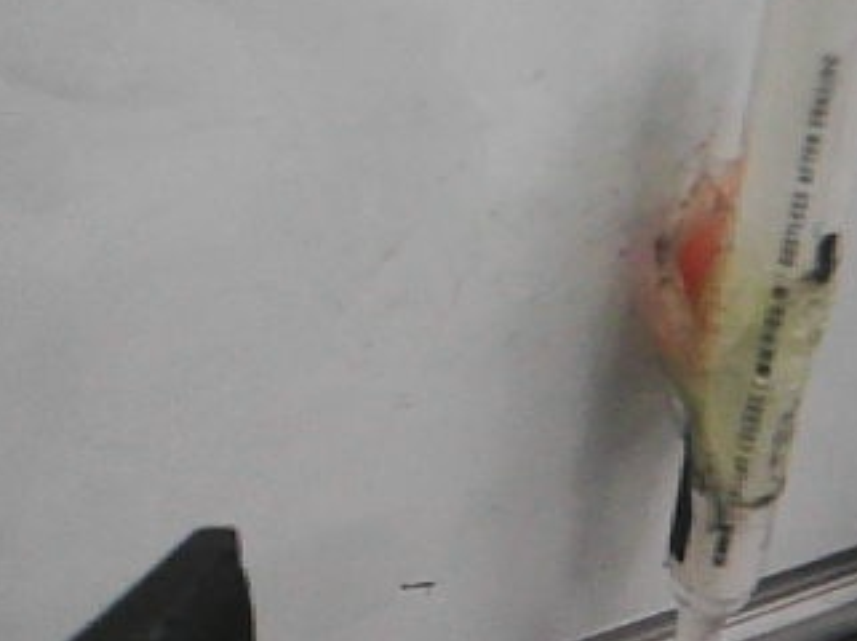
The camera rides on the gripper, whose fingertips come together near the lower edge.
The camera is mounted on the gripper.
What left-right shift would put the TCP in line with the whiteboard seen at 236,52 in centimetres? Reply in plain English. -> Approximately 3.7 cm to the left.
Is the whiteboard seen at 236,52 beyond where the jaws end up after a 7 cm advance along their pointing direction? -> No
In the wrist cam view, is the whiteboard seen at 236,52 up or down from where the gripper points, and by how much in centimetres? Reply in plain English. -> About 4.1 cm up.
